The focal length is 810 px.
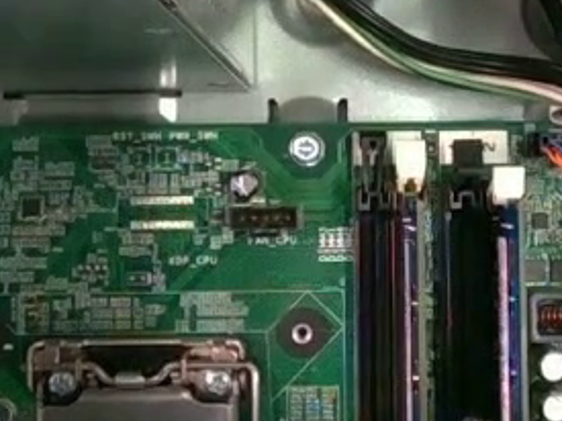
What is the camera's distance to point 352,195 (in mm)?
191

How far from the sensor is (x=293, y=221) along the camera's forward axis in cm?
19.2

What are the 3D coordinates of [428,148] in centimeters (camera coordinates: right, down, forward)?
(3.4, -1.4, 18.5)

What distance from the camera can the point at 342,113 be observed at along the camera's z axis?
200mm

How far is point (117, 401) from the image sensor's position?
7.61 inches

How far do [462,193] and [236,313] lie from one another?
6.1cm

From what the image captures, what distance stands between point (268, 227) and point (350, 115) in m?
0.035

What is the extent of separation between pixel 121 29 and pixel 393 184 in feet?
0.242

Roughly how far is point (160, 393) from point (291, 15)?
0.315ft

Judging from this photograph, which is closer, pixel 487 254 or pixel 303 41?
pixel 487 254

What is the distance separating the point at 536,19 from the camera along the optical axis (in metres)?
0.196

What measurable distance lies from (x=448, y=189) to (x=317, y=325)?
0.046 metres

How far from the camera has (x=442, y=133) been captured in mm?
183

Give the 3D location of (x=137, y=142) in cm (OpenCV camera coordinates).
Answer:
(-3.4, -1.6, 19.7)

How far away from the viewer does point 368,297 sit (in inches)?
7.37

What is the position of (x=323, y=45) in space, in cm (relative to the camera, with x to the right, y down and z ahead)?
(1.1, -4.1, 20.2)

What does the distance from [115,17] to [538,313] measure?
117 mm

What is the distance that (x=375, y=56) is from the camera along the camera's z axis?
20.0 centimetres

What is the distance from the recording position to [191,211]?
0.196m
